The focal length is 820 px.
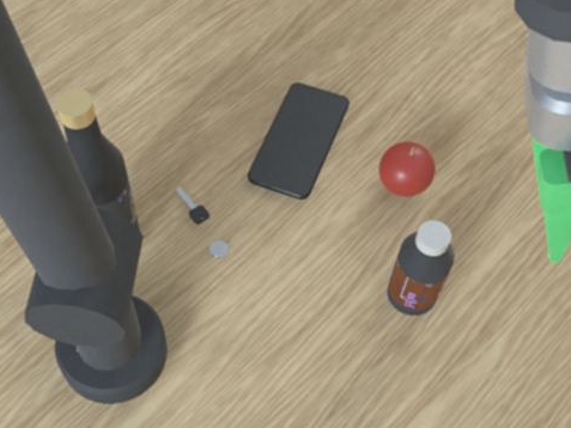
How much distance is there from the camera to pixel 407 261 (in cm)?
77.9

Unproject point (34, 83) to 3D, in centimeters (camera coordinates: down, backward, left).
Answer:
(-7.5, -47.0, 14.4)

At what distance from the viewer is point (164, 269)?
0.865m

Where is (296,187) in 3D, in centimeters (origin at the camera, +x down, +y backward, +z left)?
(-3.0, -91.6, -1.2)

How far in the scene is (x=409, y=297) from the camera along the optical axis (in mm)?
815

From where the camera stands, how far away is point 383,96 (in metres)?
0.999

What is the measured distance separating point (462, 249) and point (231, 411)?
0.304m

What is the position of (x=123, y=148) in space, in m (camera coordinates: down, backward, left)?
(-0.075, -0.945, 0.186)

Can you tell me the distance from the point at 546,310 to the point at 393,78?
13.22 inches

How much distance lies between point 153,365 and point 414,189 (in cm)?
33.3

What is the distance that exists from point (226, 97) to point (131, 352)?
1.184ft

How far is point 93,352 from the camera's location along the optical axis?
2.392ft

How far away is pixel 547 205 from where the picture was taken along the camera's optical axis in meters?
0.469

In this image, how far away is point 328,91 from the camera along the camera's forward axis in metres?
0.989

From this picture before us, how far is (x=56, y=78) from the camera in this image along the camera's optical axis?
0.996m

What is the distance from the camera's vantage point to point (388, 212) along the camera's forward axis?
913 mm

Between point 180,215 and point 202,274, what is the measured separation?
7.7cm
